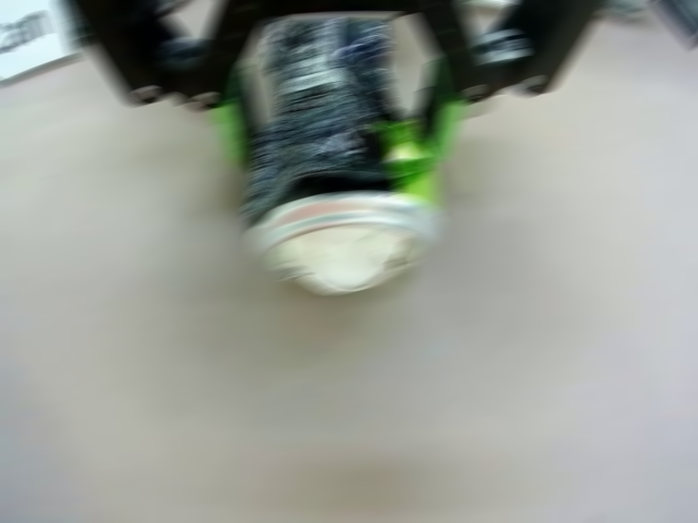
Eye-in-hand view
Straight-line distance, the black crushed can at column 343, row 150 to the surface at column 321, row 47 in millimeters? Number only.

50

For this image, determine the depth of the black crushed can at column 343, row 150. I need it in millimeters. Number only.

103

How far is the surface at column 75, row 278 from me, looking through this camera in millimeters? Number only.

146

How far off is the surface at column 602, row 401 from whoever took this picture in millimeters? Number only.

117

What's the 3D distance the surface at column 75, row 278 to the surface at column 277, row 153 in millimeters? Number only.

113

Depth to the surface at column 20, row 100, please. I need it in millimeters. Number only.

202

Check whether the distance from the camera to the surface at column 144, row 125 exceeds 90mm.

yep

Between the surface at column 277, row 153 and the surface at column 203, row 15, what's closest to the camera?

surface at column 277, row 153

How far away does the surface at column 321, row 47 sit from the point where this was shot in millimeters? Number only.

124

